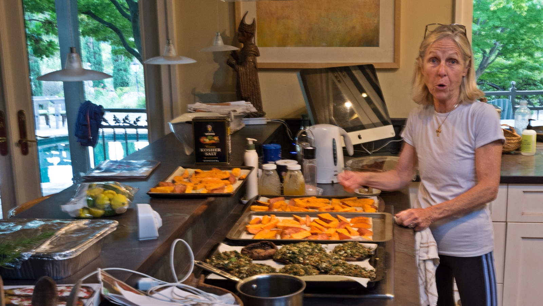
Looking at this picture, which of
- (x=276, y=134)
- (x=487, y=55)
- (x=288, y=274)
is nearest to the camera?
(x=288, y=274)

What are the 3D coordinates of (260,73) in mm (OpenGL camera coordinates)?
(-78, 545, -3242)

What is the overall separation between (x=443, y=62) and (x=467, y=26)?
1.58m

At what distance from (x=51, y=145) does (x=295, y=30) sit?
190 centimetres

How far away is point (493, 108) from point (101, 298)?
1348 millimetres

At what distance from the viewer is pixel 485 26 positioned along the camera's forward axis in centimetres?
473

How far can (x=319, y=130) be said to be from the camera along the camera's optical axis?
216 cm

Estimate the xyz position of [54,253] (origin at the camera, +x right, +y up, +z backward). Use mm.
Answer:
(-403, -187, -875)

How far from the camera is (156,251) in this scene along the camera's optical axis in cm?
106

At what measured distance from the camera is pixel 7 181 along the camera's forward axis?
118 inches

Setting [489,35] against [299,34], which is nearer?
[299,34]

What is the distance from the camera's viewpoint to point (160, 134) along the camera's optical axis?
3.49 m

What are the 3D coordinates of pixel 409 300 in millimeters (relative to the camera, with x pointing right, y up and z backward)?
(302, -323, -1034)

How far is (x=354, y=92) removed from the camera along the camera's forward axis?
2895mm

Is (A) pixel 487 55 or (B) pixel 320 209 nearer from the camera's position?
(B) pixel 320 209

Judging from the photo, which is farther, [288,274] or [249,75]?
[249,75]

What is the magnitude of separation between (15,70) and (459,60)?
2642mm

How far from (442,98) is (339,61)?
1.56 m

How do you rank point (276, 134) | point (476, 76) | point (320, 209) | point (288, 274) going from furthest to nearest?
point (476, 76), point (276, 134), point (320, 209), point (288, 274)

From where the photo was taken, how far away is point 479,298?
1650mm

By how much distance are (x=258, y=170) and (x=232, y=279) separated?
0.96m

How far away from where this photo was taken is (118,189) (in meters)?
1.32

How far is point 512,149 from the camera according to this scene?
105 inches
